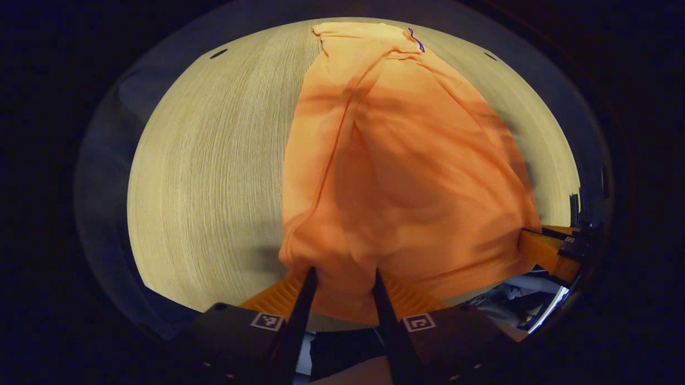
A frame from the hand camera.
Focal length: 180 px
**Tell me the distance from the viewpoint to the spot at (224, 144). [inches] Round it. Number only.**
6

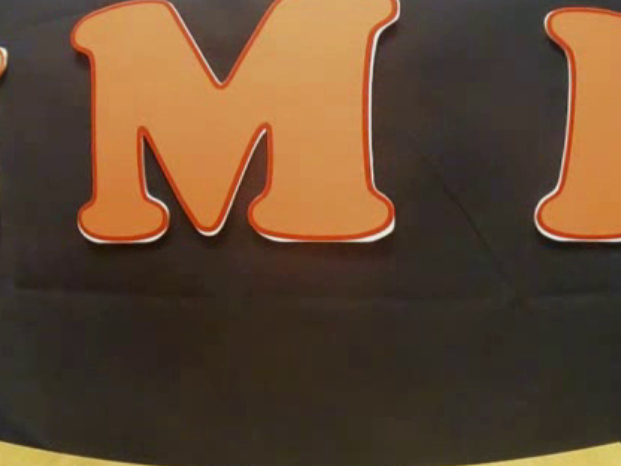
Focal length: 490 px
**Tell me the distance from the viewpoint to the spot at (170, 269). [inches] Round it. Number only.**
21

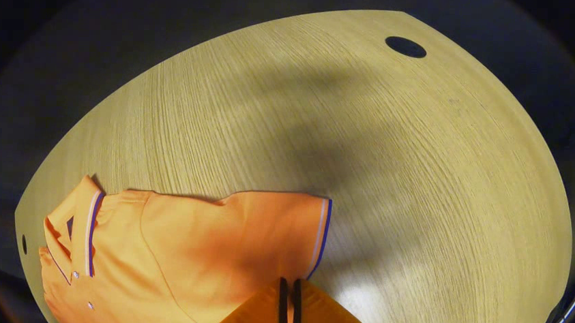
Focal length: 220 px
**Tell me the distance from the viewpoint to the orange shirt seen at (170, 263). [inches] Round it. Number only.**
6

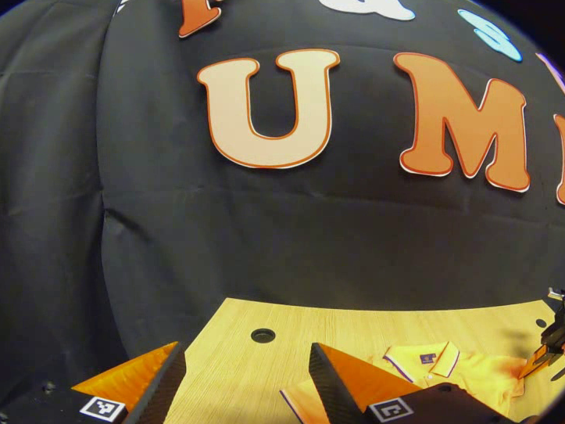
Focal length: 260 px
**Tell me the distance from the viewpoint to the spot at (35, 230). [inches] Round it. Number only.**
13

